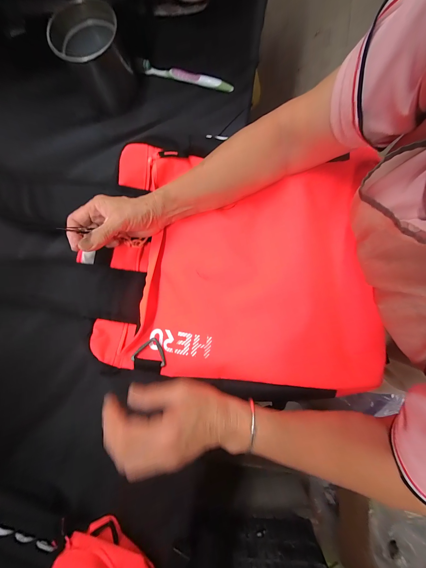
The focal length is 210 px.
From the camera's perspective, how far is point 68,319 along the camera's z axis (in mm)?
334

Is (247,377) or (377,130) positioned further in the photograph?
(247,377)

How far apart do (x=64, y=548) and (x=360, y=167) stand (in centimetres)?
64.9

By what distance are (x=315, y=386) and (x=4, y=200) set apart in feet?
1.870

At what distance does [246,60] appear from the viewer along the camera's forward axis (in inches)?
15.56

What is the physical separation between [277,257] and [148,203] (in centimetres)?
20.7

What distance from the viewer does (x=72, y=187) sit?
12.85 inches

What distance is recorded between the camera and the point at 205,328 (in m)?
0.321

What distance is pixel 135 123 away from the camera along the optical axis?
1.287 ft

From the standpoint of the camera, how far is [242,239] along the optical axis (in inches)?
13.38

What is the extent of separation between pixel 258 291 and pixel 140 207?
0.211 meters

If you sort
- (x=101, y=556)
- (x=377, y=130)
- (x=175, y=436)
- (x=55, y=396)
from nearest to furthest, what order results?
(x=175, y=436)
(x=377, y=130)
(x=101, y=556)
(x=55, y=396)

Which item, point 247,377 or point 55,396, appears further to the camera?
point 55,396

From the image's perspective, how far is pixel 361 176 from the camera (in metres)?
0.318

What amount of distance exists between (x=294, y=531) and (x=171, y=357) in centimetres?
64.4

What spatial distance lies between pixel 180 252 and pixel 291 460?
302mm

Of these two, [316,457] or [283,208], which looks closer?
[316,457]

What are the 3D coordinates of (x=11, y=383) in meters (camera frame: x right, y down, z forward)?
(-0.331, 0.163, 0.347)

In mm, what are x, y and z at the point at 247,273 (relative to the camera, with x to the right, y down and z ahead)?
(55, -17, 334)

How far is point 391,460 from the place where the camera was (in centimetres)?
21.6

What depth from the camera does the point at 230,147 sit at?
0.983 ft

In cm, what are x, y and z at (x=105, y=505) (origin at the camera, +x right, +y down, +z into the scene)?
(-16.4, 33.8, 32.2)

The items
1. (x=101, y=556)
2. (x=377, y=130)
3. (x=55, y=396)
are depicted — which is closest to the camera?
(x=377, y=130)
